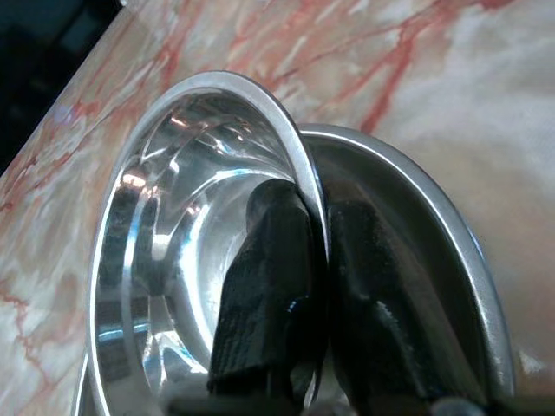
**What's the as-the-crow-flies distance from pixel (155,296) to pixel (149,235)? Give it in centimeters. Roughly is fine.**
3 centimeters

**Tell which is farther away: pixel (41,318) or pixel (149,235).**
pixel (41,318)

**For pixel (449,38) and pixel (509,276), how much farther from the camera is the first? Give it in centimeters. Roughly is fine.**
6 centimeters

